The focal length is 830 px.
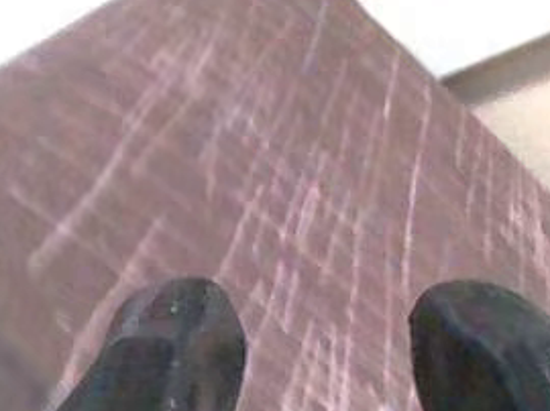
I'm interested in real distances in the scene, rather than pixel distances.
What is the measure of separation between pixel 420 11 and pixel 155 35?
21.5 centimetres

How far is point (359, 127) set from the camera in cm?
37.0

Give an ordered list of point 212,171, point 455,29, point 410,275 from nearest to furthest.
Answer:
1. point 212,171
2. point 410,275
3. point 455,29

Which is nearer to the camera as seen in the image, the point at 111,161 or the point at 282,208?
the point at 111,161

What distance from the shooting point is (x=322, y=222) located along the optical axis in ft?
1.011

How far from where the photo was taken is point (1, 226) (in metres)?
0.198

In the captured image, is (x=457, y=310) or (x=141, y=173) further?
(x=141, y=173)

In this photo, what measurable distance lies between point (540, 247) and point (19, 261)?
0.305 meters

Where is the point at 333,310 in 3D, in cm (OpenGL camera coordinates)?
(1.9, -3.6, -27.8)

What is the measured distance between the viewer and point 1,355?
17.5 cm

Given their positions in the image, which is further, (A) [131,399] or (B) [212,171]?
(B) [212,171]

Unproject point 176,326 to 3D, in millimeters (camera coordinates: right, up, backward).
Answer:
(-10, -12, -80)

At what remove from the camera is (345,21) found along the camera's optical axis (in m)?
0.417

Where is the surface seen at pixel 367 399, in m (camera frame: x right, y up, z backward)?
(0.029, -0.062, -0.261)

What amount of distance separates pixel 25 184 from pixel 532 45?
0.319m

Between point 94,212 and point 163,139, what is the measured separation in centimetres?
5.6

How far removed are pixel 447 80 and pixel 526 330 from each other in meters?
0.406

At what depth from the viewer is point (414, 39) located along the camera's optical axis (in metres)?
0.459

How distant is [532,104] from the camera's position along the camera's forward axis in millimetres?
466

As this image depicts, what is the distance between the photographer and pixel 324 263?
0.292m

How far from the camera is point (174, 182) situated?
26.3cm

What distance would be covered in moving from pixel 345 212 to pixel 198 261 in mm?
94

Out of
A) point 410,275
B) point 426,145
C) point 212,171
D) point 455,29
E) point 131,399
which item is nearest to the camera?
point 131,399
